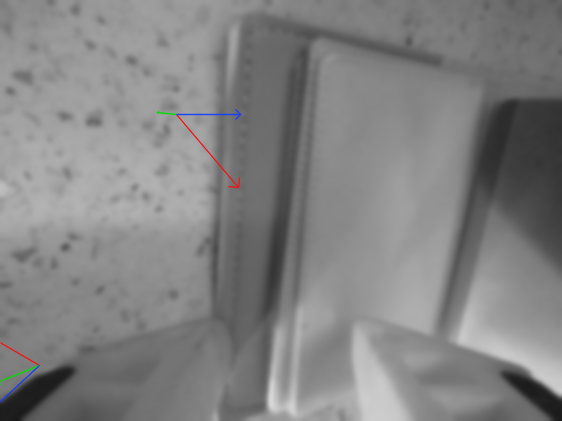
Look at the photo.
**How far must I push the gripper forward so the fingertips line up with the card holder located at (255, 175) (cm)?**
0.6

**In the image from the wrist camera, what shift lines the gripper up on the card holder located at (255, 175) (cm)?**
left by 0.7, up by 4.4

